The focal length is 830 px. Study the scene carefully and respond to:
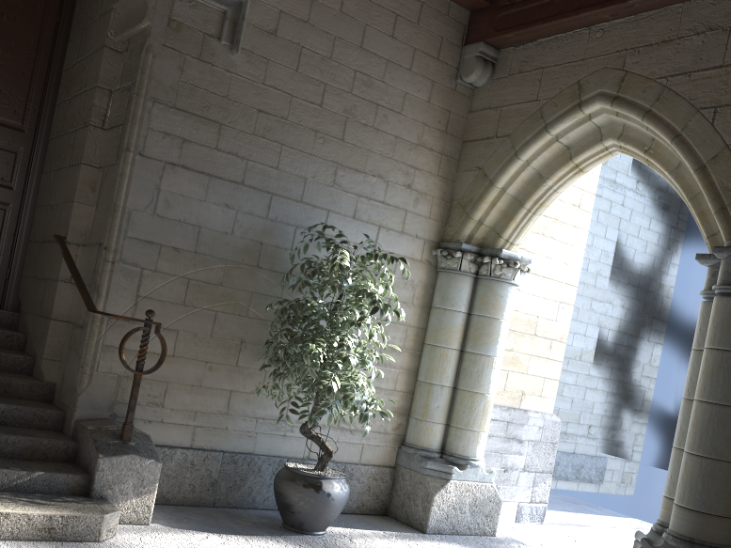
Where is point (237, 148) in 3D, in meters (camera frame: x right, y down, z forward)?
(-0.67, -0.65, 4.41)

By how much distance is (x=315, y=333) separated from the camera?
4.13m

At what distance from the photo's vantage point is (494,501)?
16.6 ft

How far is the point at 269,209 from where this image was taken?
453 centimetres

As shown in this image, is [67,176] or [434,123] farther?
[434,123]

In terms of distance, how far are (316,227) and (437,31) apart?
1.51 m

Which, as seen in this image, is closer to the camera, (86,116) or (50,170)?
(86,116)

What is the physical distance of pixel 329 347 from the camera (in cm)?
431

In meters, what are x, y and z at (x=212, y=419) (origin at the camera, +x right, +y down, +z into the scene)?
(-0.82, 0.77, 4.38)

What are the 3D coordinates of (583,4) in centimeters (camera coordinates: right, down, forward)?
(115, -141, 453)

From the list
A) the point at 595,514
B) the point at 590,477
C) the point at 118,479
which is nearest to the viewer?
the point at 118,479

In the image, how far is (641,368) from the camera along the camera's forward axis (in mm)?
6058

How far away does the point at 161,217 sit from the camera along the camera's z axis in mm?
4186

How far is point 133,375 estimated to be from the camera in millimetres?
4127

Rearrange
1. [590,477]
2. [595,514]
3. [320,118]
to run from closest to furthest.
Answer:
1. [320,118]
2. [595,514]
3. [590,477]

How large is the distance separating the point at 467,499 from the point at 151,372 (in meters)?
2.13

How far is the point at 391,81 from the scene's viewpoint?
496 cm

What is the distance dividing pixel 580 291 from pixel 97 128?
589 centimetres

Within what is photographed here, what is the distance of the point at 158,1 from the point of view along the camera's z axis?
13.6 ft

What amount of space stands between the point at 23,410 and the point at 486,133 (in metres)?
3.05

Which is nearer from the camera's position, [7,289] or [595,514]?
[7,289]

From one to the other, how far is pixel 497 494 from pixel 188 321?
2198 millimetres

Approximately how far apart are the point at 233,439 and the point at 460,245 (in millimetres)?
1771
